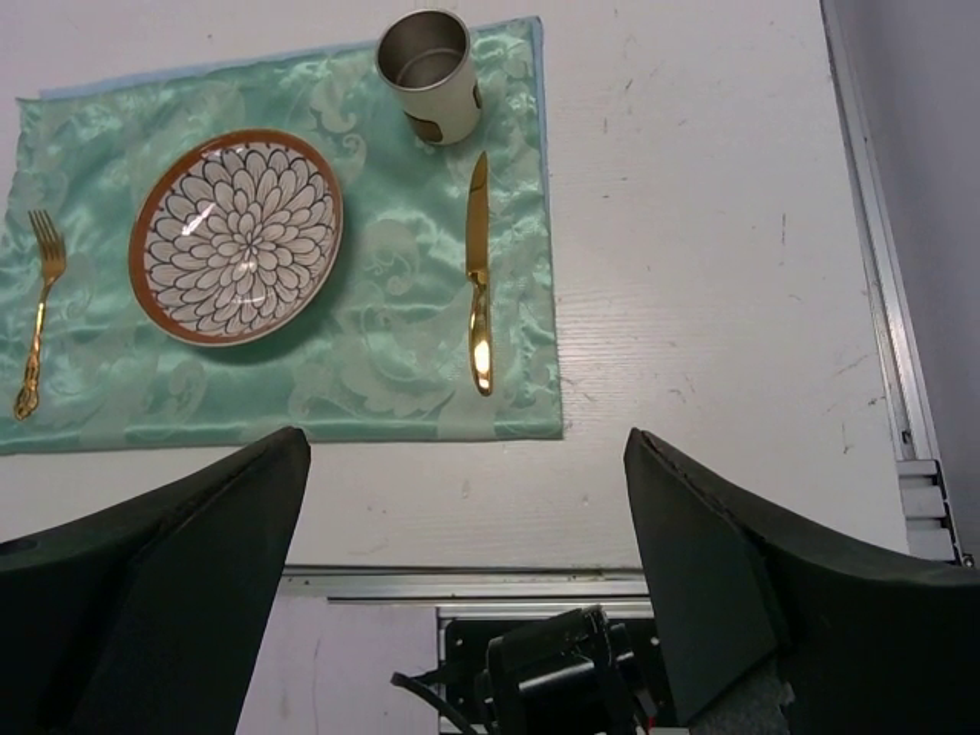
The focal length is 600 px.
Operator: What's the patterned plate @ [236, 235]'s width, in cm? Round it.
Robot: The true width of the patterned plate @ [236, 235] is 21 centimetres.
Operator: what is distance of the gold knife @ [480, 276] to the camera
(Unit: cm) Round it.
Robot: The distance between the lens and the gold knife @ [480, 276] is 50 centimetres.
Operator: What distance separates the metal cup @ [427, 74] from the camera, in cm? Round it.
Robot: The distance between the lens and the metal cup @ [427, 74] is 51 centimetres.
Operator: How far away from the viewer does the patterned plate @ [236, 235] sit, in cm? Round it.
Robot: The patterned plate @ [236, 235] lies at roughly 55 centimetres from the camera.
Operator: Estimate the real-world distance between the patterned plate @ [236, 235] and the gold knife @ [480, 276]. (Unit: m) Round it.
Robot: The gold knife @ [480, 276] lies at a distance from the patterned plate @ [236, 235] of about 0.24 metres.
